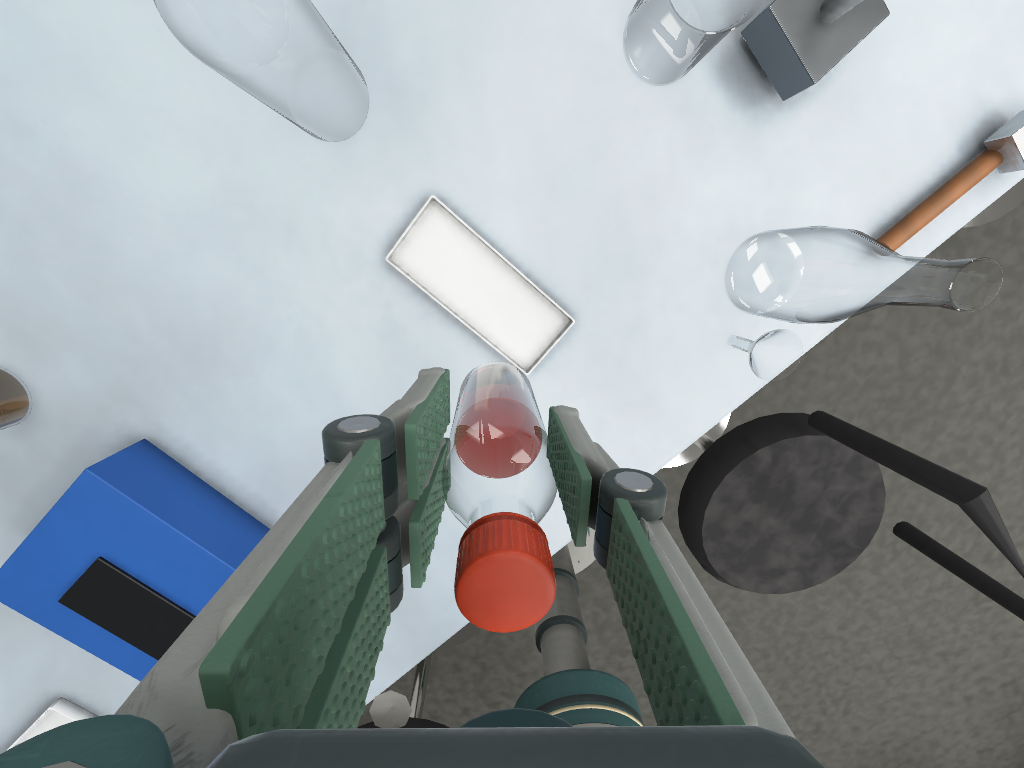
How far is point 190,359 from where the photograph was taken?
55.6 cm

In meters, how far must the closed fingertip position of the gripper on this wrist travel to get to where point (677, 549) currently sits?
0.08

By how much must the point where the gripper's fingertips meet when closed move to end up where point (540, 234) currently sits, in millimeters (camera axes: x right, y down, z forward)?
(42, -222, 353)

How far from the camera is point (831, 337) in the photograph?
1470mm

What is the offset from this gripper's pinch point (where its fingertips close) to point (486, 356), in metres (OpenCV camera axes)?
(-0.030, -0.067, 0.398)

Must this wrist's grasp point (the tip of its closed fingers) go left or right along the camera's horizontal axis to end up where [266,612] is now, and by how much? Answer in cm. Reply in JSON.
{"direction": "left", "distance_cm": 2.8}

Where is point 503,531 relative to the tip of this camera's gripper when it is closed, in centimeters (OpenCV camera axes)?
(0.3, 1.2, -5.9)

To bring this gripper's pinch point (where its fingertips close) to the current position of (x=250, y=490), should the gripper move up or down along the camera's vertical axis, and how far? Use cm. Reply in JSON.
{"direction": "down", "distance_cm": 13.2}

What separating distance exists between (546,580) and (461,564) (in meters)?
0.02

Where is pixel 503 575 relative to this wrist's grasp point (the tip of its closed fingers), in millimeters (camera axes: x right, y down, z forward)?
(3, 22, -65)

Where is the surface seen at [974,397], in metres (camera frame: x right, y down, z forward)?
(1.769, 0.052, 1.563)

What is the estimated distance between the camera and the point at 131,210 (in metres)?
0.50

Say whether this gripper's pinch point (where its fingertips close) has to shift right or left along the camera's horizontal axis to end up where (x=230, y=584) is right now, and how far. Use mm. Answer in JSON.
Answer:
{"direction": "left", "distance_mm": 41}

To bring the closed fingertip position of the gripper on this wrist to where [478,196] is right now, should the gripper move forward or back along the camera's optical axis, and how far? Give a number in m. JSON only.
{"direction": "forward", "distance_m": 0.337}

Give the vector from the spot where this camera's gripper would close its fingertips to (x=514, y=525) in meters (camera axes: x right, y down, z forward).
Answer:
(0.006, 0.012, -0.056)

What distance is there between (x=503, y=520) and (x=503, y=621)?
27 millimetres

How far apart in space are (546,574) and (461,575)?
0.02 metres

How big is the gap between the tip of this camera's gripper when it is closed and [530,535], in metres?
0.06

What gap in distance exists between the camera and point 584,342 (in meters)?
0.57

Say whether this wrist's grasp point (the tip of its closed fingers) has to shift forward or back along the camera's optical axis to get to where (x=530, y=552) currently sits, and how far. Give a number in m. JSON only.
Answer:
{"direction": "back", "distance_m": 0.065}
